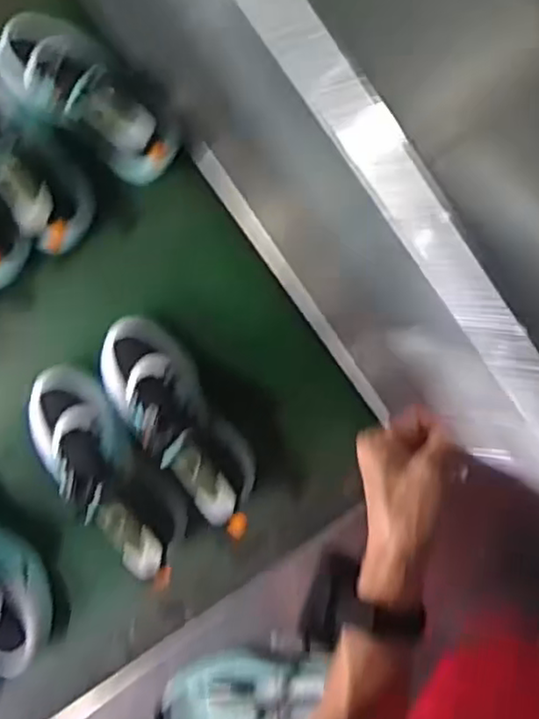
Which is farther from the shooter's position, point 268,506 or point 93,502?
point 268,506

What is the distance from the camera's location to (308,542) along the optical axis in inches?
30.43

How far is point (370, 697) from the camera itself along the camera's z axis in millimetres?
473

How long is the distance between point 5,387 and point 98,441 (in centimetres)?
16.2

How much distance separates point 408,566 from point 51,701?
49.9cm

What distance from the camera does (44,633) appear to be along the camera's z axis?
0.78 meters

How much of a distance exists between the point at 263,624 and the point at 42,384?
351 millimetres

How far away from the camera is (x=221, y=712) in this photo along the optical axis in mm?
735

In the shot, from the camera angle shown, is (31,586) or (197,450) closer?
(197,450)

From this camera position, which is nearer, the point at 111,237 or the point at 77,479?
the point at 77,479

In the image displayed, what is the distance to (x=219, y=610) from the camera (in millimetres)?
770

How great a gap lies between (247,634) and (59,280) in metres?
0.44

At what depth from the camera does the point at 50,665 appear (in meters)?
0.80

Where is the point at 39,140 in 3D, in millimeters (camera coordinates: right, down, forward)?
(-250, -239, 734)

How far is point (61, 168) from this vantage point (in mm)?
747

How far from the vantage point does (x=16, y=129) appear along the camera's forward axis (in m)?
0.74

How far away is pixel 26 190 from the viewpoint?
2.244ft

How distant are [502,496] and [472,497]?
0.03 metres

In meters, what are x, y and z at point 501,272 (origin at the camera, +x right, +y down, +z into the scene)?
(0.037, -0.014, 0.107)

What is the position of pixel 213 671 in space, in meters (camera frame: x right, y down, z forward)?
(-0.056, 0.319, 0.743)

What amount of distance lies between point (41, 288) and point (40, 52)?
258mm
